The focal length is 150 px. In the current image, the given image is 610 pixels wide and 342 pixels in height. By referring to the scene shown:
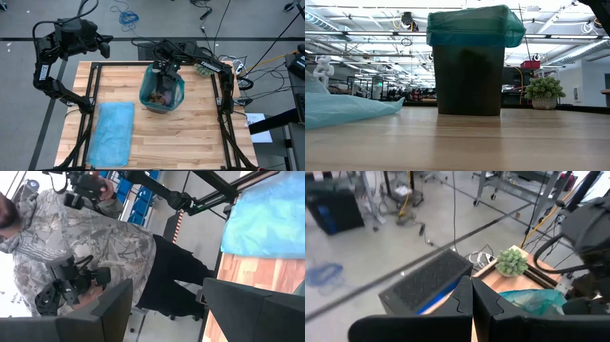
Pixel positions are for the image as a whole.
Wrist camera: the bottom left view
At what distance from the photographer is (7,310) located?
6.908ft

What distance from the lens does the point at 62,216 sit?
2.045 ft

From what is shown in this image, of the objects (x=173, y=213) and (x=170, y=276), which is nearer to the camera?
(x=170, y=276)

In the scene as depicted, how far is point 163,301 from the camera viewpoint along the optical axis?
0.910 meters

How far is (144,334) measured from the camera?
2272 millimetres

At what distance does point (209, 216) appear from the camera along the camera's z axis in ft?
6.572

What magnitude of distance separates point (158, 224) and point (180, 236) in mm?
1104

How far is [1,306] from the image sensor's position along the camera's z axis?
2088mm

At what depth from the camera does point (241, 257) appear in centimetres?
51.6

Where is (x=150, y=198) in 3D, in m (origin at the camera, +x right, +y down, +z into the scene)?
(-0.062, -1.501, 3.883)

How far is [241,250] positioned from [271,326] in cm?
51.2

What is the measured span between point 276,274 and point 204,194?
2.134m

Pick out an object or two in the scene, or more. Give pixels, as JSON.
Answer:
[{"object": "camouflage hoodie", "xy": [91, 242]}]

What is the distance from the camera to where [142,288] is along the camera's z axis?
0.795m

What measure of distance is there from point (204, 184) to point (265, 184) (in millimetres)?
2086

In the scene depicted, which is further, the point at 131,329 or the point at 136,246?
the point at 131,329

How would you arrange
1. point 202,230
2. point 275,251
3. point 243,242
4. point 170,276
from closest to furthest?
point 275,251
point 243,242
point 170,276
point 202,230

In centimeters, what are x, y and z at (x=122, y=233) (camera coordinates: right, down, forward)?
(-14.8, -11.5, 74.9)
